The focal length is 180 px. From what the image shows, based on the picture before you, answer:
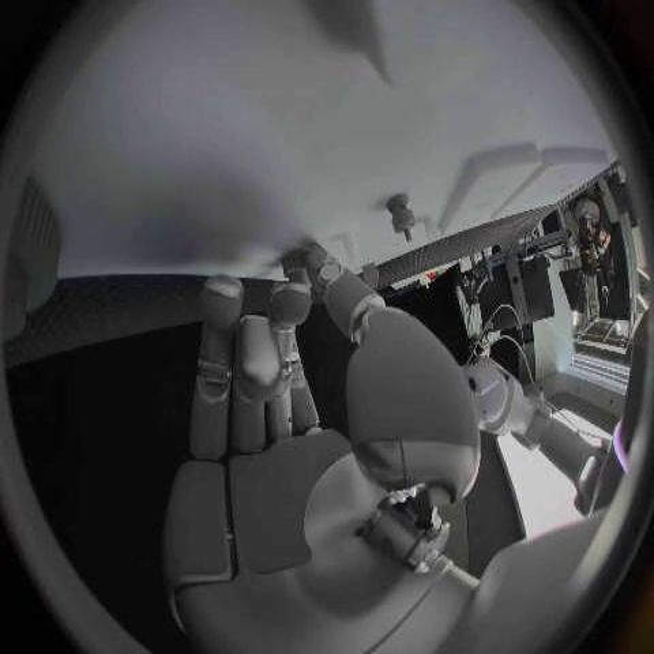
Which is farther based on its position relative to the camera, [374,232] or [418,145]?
[374,232]

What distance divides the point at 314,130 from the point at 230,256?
7.7 centimetres

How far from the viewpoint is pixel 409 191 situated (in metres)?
0.091

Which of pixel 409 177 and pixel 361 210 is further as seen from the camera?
pixel 361 210

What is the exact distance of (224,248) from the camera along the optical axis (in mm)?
90

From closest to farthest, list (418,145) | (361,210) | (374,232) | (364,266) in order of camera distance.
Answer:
(418,145)
(361,210)
(374,232)
(364,266)

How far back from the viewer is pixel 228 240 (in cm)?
8.5

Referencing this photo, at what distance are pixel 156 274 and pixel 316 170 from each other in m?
0.096

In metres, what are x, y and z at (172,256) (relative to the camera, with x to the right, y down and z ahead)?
(-0.075, -0.028, 0.073)

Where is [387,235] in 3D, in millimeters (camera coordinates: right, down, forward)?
(60, -66, 153)

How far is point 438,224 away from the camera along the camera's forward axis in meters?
0.151

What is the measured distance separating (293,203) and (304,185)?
11 mm

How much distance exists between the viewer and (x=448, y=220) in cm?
12.8

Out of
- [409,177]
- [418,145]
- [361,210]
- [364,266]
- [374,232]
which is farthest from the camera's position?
[364,266]

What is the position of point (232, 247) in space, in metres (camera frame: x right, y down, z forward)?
(-0.049, -0.035, 0.092)

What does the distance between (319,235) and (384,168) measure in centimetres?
5.7

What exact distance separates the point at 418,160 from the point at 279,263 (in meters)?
0.109

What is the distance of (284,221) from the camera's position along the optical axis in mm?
89

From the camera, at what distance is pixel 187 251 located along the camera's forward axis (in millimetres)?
76

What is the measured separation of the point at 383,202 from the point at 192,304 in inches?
6.75

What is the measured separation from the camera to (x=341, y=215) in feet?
0.334

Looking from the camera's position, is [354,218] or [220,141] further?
[354,218]

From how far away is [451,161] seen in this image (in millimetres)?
67
